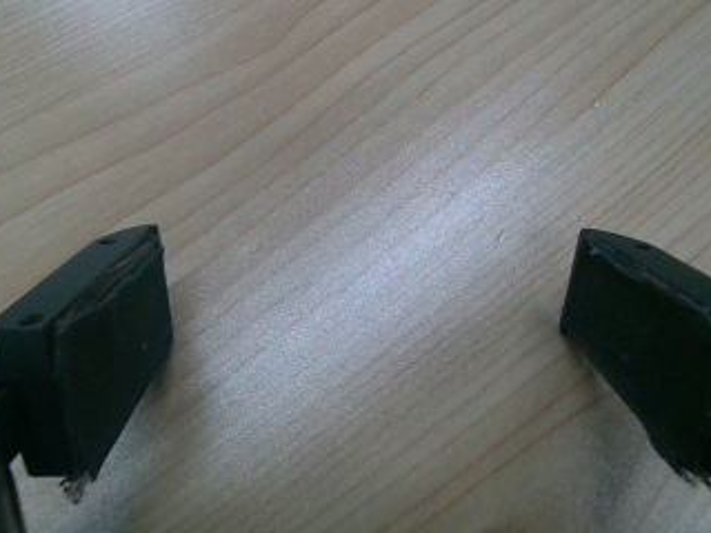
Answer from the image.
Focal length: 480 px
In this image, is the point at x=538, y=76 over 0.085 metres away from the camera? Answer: Yes.
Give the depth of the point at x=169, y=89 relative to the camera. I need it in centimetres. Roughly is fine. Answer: 13 centimetres.
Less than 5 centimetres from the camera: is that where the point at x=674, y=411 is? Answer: No.
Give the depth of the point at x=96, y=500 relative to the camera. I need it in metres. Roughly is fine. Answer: 0.09 metres.
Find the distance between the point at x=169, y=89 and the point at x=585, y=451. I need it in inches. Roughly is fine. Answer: 5 inches.
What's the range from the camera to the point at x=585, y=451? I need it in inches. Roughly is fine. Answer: 4 inches.
